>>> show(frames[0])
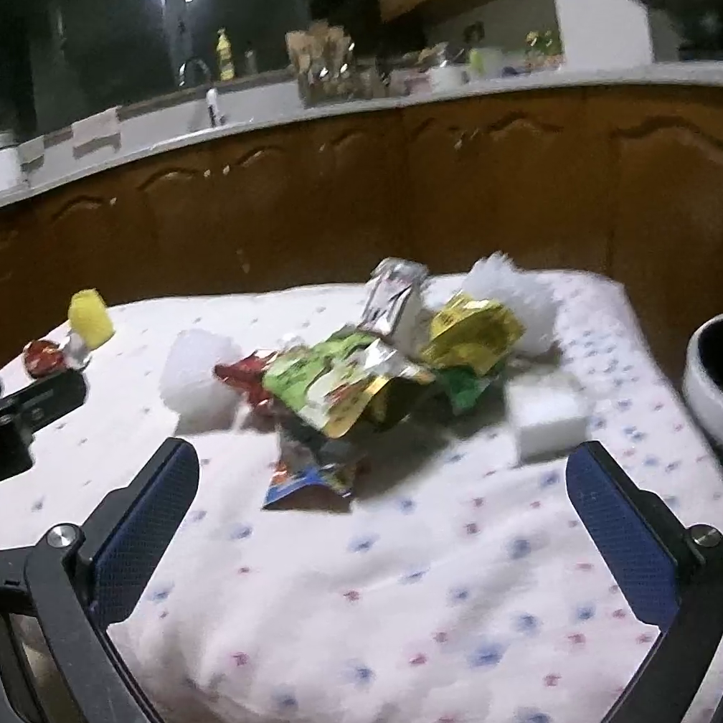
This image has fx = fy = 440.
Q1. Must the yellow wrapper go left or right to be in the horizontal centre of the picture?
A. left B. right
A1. A. left

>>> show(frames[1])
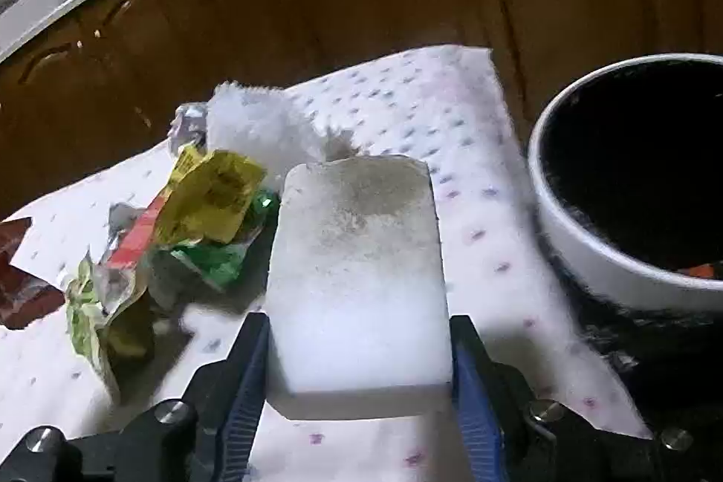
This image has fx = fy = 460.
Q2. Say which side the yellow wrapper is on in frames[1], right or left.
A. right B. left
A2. B. left

